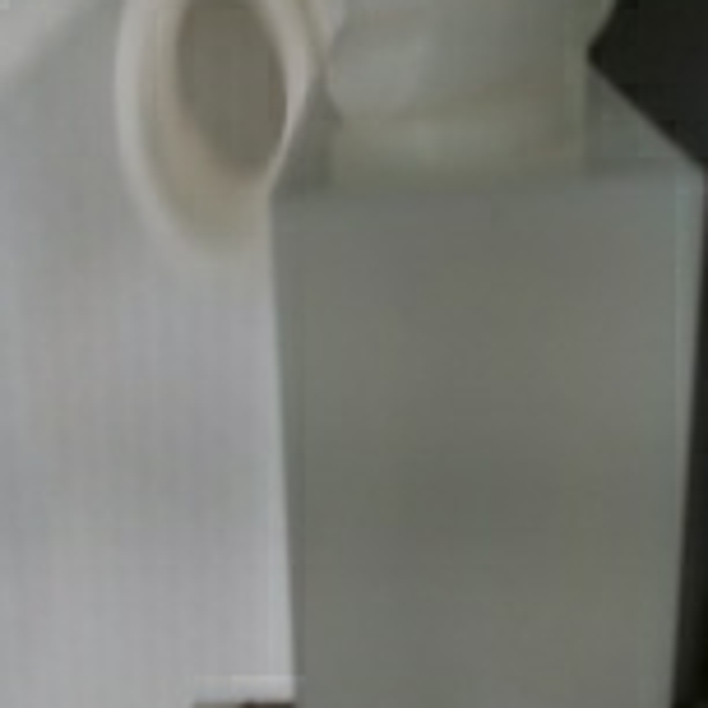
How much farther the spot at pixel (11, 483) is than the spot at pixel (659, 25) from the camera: 2.5 centimetres.
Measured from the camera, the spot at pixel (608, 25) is 15.2 centimetres away.
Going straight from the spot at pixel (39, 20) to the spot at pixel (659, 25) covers 12.8 centimetres.
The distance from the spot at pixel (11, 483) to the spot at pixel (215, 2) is 7.9 centimetres.
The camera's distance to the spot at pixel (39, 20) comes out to 15.6 centimetres.
